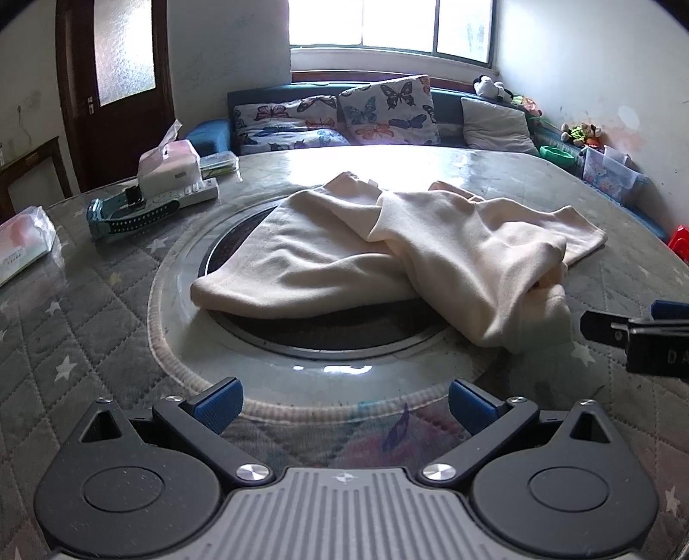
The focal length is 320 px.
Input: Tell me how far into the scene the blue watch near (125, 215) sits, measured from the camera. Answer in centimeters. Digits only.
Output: 32.6
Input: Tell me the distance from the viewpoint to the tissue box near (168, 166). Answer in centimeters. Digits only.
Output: 35.3
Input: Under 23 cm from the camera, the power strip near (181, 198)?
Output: no
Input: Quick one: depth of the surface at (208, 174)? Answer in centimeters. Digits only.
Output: 43.6
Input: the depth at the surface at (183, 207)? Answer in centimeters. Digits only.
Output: 35.9
